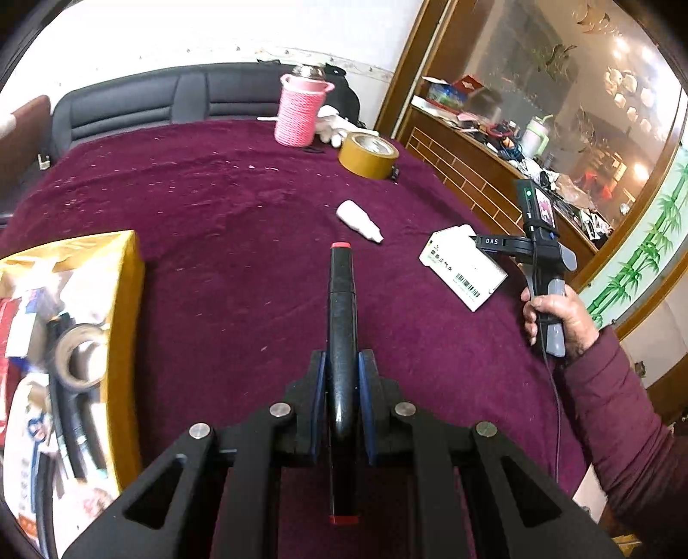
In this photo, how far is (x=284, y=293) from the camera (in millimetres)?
235

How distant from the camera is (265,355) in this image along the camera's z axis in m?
0.193

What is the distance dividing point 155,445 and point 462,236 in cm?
37.4

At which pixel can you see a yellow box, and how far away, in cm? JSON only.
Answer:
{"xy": [124, 327], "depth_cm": 14.4}

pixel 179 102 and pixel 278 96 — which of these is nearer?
pixel 179 102

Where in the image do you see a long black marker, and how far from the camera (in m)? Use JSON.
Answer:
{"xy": [342, 309], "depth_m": 0.127}

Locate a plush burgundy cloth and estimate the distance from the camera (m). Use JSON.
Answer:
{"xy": [241, 206], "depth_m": 0.299}

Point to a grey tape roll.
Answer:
(79, 359)

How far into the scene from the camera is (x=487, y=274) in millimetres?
277

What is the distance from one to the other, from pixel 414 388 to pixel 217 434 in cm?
17.9

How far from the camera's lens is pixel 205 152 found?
1.200ft

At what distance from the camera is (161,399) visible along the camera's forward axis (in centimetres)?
14.4

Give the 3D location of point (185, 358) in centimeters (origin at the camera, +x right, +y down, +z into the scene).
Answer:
(-11.9, 5.2, 17.0)

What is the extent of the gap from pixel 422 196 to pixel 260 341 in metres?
0.399

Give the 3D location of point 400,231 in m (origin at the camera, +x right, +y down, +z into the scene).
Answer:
(0.081, -0.080, 0.356)

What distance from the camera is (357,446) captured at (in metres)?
0.094

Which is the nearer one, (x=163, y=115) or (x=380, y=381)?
(x=380, y=381)

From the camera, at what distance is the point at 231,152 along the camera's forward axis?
38.4 centimetres

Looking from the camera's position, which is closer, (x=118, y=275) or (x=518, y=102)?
(x=118, y=275)

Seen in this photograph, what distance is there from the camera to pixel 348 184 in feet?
1.336

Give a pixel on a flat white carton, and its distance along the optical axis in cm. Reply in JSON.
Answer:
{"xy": [466, 268], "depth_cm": 27.3}

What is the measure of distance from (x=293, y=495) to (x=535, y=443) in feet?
0.819
